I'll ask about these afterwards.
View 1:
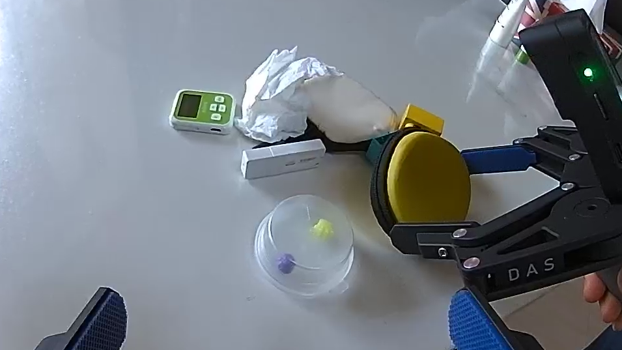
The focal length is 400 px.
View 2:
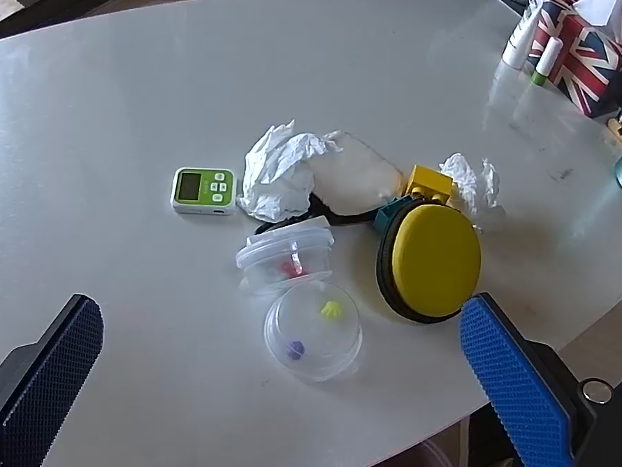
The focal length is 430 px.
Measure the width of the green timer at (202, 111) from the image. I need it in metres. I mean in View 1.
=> Somewhere near 0.046 m.
